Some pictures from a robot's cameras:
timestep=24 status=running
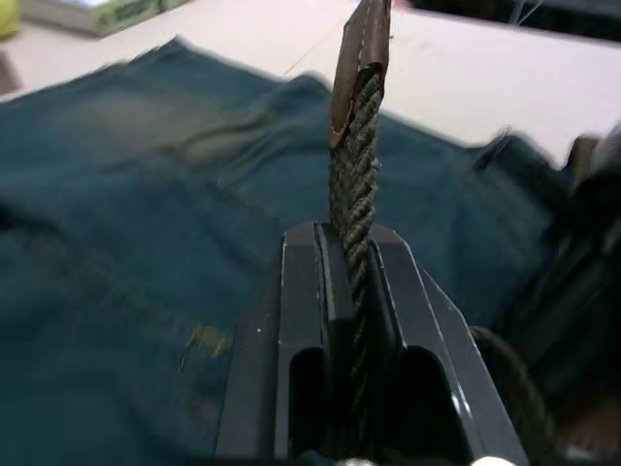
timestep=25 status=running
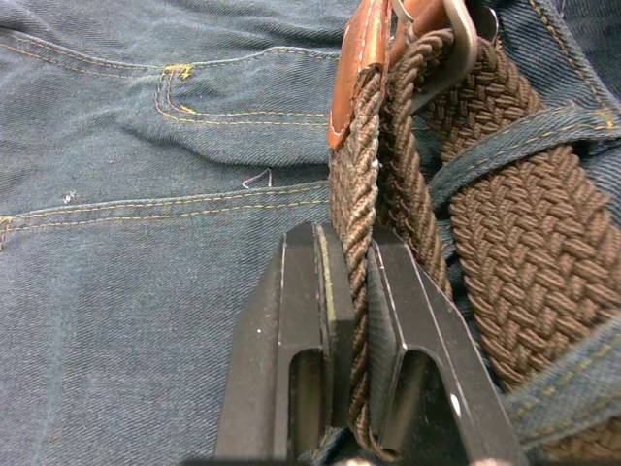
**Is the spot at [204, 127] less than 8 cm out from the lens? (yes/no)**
No.

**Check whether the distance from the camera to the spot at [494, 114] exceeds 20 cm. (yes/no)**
No.

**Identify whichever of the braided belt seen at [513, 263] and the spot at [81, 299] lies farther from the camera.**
The spot at [81, 299] lies farther out.

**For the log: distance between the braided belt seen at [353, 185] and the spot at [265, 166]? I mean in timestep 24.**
About 20.7 cm apart.

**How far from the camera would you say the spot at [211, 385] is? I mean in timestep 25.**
The spot at [211, 385] sits about 12.3 cm away.

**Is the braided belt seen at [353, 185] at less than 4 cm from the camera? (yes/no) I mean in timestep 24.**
No.

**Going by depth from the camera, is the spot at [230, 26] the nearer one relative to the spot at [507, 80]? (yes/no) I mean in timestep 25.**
No.

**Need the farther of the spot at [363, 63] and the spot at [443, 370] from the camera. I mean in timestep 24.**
The spot at [363, 63] is farther.

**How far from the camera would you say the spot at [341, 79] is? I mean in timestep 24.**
Roughly 9.2 cm from the viewpoint.

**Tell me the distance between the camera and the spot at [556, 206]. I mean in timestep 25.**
Its depth is about 8.6 cm.

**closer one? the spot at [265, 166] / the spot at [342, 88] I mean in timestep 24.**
The spot at [342, 88] is the nearer one.

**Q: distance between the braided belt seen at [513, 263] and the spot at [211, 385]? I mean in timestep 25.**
It comes to 9.6 cm.

